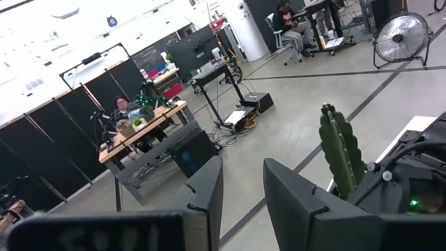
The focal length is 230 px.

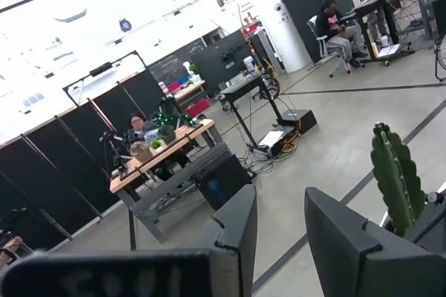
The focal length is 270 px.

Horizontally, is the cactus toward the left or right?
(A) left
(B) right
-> B
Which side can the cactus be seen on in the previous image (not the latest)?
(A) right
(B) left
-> A
